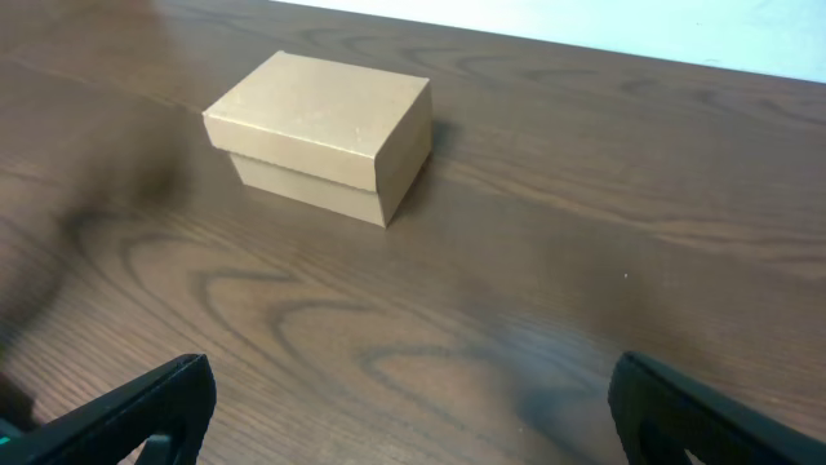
**Work out how far the box at <319, 124> is from the camera's viewpoint.**
~399 mm

**Does the box at <319, 124> fit in 350 mm of space side to side?**
yes

**How big is the box at <319, 124> along its longest side?**
~228 mm

